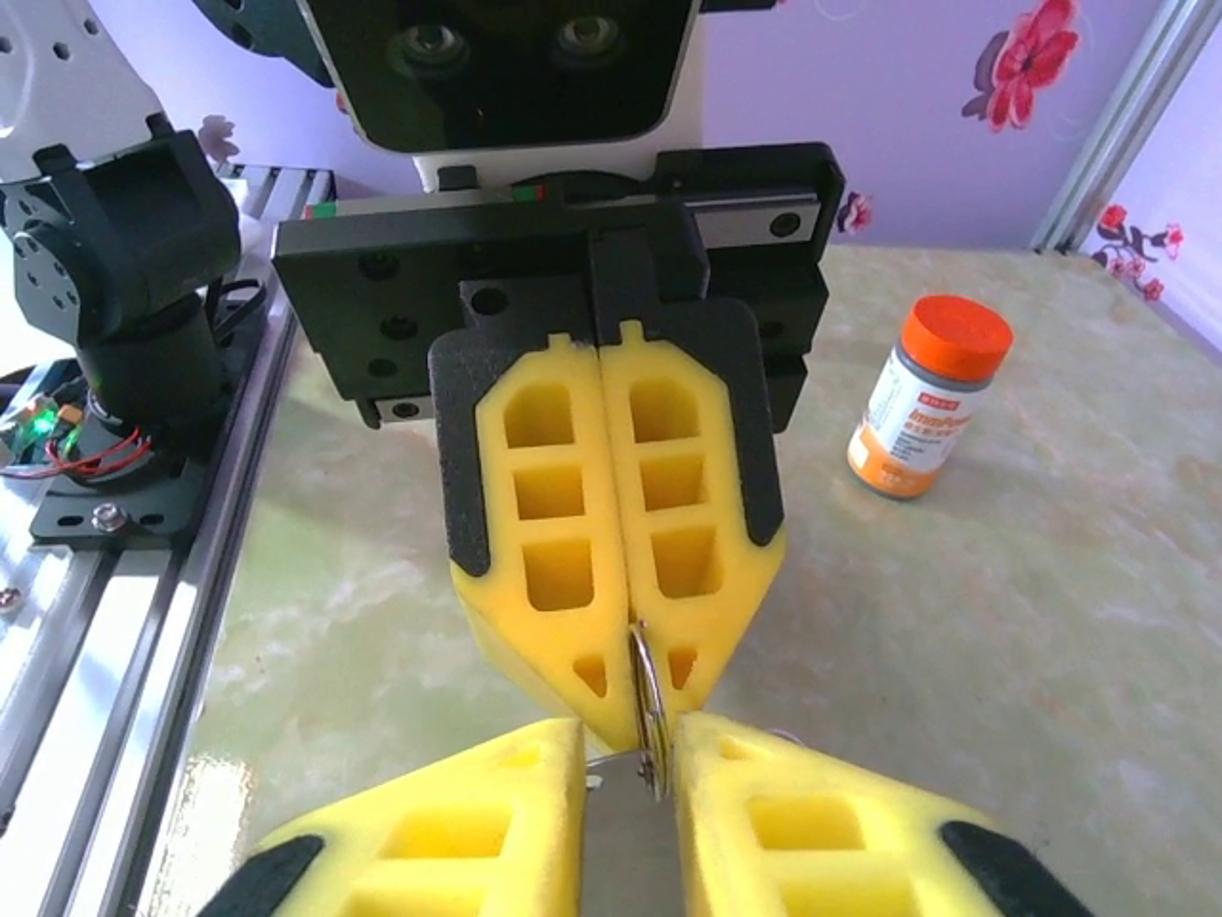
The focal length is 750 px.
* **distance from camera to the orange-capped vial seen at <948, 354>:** 36 cm
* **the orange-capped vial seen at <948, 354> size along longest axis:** 12 cm
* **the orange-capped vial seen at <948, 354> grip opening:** 5 cm
